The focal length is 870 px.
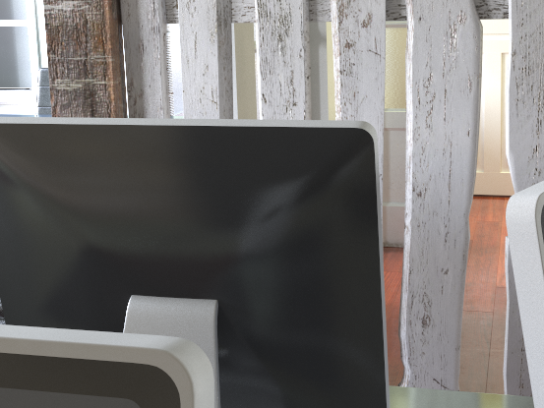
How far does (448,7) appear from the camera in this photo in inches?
76.8

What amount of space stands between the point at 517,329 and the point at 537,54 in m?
0.66

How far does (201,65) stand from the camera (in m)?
2.15

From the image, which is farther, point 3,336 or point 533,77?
point 533,77

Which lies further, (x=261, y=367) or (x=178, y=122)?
(x=261, y=367)

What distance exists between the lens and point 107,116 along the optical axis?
221 centimetres

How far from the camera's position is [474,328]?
137 inches

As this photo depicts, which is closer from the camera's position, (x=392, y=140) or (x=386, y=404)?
(x=386, y=404)

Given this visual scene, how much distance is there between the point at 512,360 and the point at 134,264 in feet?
4.46

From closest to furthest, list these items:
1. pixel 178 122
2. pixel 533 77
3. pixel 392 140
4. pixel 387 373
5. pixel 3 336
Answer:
pixel 3 336 → pixel 178 122 → pixel 387 373 → pixel 533 77 → pixel 392 140

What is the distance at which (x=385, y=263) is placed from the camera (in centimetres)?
431

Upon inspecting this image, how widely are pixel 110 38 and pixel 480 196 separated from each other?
3827 millimetres

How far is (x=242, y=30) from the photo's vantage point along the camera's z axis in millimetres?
2452

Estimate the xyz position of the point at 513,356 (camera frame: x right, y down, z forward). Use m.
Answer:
(0.59, 0.37, 2.11)

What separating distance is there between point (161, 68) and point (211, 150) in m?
1.28

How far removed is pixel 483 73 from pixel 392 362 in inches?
106

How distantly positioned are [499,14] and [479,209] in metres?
3.40

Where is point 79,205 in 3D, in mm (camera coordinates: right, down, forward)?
(-219, 1, 1015)

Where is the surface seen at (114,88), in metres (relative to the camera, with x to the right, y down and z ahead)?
(-0.39, -0.29, 2.19)

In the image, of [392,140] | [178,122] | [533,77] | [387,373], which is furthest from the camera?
[392,140]

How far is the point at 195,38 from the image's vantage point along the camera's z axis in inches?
84.3

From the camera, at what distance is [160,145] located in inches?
38.2

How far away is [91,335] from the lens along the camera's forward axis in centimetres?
39
